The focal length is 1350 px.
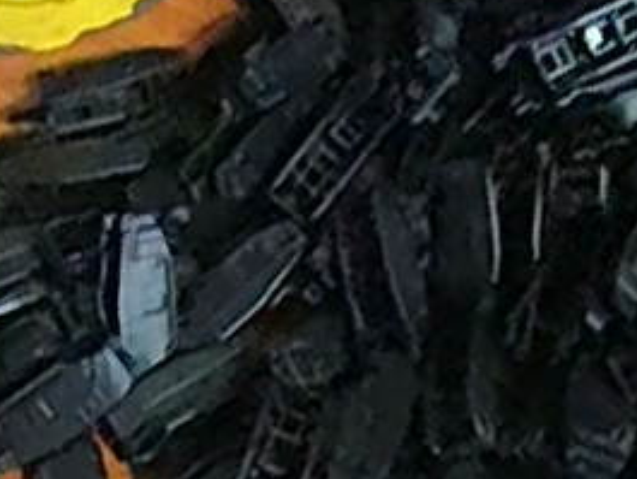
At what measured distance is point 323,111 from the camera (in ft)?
1.29

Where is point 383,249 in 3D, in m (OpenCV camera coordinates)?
(0.017, 0.003, 0.368)

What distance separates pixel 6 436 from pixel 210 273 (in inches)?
2.89

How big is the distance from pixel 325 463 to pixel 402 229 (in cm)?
7.2

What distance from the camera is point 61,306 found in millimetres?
362

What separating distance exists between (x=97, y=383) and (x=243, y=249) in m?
0.06

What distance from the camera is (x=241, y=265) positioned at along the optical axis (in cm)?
37.7

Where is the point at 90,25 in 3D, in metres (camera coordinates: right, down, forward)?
(-0.082, -0.077, 0.480)

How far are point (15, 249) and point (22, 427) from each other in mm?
60

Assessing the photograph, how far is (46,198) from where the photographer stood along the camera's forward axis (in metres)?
0.39

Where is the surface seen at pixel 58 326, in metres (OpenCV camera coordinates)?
(-0.069, 0.023, 0.358)

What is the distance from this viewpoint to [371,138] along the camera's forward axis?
39.0cm

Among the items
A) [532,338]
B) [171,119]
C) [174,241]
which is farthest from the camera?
[171,119]

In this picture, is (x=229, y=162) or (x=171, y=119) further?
(x=171, y=119)

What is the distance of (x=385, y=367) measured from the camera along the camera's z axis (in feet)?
1.16

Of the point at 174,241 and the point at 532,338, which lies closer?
the point at 532,338

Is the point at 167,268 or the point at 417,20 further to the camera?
the point at 417,20

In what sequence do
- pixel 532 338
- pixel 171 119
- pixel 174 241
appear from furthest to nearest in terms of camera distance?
pixel 171 119
pixel 174 241
pixel 532 338

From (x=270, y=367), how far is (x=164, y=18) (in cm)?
16.8

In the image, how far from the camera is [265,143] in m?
0.38

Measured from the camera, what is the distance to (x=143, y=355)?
36.3 cm

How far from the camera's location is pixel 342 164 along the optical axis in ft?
1.26

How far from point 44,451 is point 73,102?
126 mm
